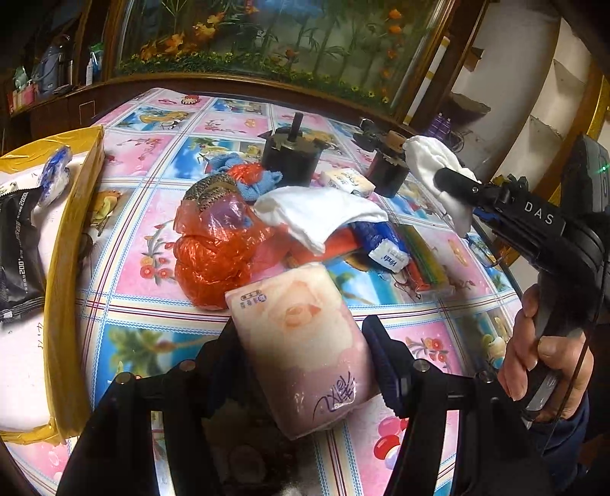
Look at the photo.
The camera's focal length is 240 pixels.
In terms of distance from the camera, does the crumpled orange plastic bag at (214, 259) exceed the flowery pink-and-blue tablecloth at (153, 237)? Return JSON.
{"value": false}

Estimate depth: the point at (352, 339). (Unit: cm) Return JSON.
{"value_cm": 10.0}

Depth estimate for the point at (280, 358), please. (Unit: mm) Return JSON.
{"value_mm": 94}

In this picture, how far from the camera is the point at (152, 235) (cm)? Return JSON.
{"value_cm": 16.3}

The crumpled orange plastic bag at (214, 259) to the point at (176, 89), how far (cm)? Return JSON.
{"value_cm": 131.3}

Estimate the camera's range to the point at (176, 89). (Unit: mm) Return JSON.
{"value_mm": 859}

